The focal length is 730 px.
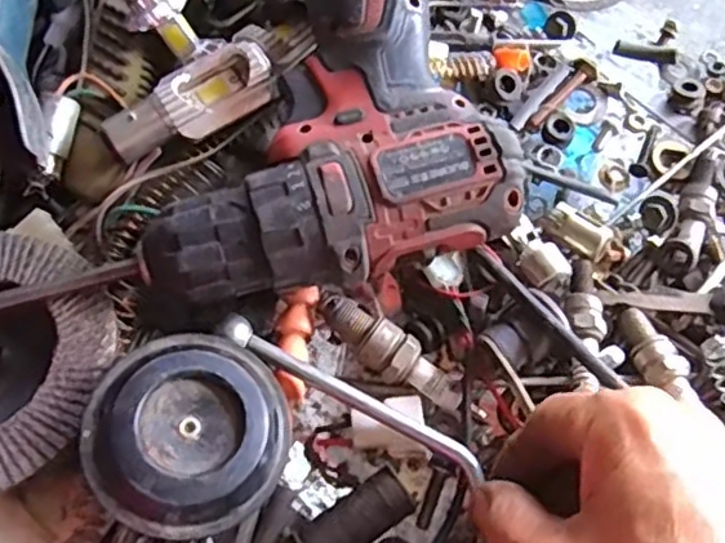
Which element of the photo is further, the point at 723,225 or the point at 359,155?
the point at 723,225

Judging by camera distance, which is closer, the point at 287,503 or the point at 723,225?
the point at 287,503

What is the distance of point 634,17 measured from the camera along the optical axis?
0.386 m

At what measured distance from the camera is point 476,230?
0.910 ft

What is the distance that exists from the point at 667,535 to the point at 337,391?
13.4 centimetres

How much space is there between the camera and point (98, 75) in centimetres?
31.5

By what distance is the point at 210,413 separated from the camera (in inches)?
10.26

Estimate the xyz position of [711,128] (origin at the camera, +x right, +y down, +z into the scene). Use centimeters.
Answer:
(17.1, -7.0, 35.3)

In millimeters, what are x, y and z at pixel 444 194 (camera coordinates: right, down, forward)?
(30, -29, 266)

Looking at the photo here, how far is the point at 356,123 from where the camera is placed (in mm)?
281

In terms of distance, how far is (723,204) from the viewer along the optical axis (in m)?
0.334

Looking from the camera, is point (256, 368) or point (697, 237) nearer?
point (256, 368)

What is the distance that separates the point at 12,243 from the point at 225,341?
9.3 cm

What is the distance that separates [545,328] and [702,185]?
11.5 centimetres

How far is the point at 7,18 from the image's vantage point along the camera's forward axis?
0.918ft

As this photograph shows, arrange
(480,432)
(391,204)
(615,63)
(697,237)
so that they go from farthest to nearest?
(615,63)
(697,237)
(480,432)
(391,204)

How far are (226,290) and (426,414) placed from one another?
0.095m

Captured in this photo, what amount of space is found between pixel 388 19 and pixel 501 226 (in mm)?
95

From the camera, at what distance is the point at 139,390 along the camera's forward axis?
0.828 ft

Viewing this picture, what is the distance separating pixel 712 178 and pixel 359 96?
0.174 m

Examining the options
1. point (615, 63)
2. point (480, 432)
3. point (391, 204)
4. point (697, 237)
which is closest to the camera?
point (391, 204)

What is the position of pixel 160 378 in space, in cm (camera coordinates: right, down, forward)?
(-6.9, 3.6, 25.6)

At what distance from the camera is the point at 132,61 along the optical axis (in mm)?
321
